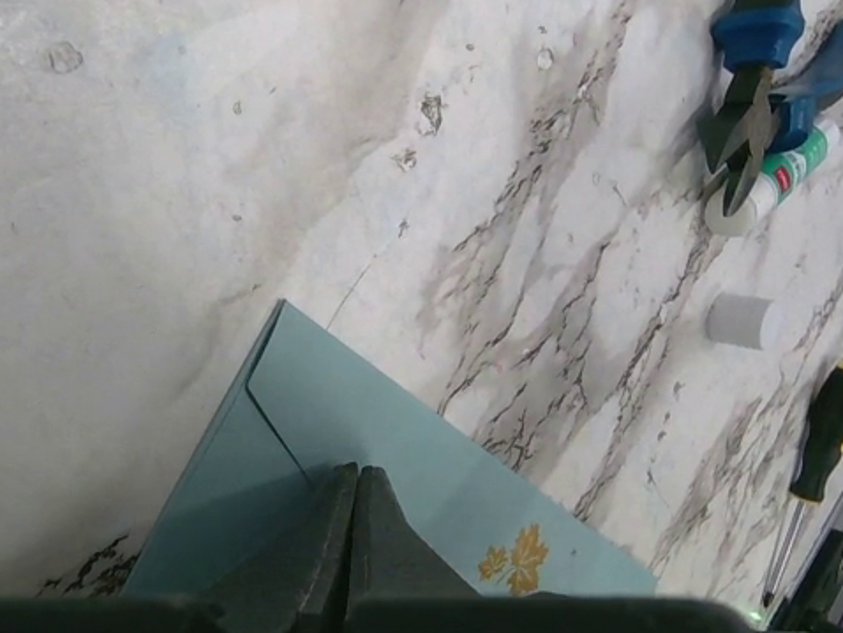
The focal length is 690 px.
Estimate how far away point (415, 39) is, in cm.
13.9
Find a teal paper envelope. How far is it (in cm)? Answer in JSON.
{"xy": [309, 408], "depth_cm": 14.2}
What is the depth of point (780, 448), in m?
0.381
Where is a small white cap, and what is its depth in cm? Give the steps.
Pixel: (741, 320)
Opposite edges: (707, 315), (780, 327)
Size in the image = √((780 − 707)² + (327 − 315)²) = 74 px
Physical size ≈ 2.8 cm
Distance from the camera = focal length × physical size ÷ size in the image = 690 × 2.8 ÷ 74 = 26.1 cm
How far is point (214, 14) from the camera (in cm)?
11.0
